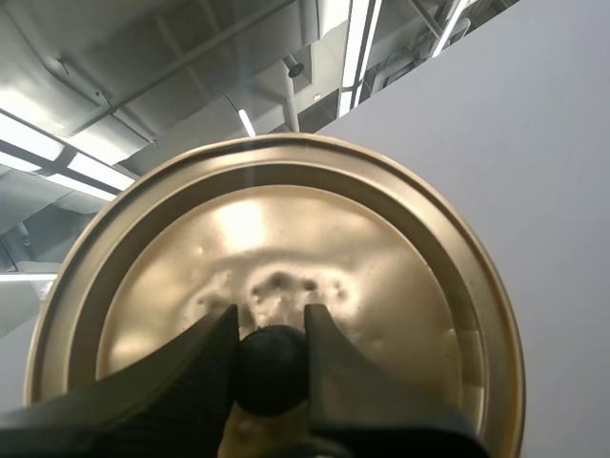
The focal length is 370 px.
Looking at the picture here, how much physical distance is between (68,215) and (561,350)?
2731 millimetres

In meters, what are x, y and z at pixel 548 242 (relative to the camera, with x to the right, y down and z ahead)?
(0.208, 0.013, 0.322)

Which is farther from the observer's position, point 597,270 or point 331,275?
point 597,270

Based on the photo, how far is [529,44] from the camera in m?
0.386

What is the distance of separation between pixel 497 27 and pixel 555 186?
19.2cm

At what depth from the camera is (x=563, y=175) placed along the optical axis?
338 mm

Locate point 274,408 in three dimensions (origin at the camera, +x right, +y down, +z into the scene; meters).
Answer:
(-0.011, 0.056, 0.114)

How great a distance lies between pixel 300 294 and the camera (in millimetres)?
140

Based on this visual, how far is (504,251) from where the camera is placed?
0.324 meters

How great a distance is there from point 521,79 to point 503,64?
2.5 centimetres

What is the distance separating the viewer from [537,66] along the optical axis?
0.376 meters

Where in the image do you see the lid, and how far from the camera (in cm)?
[287, 239], 14.5 cm

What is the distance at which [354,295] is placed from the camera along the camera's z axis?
0.140 m

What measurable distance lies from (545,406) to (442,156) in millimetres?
229

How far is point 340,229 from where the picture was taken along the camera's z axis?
0.146 metres

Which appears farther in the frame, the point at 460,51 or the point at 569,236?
the point at 460,51

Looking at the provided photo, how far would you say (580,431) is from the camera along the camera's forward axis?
282 millimetres

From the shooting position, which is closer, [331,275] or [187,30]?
[331,275]
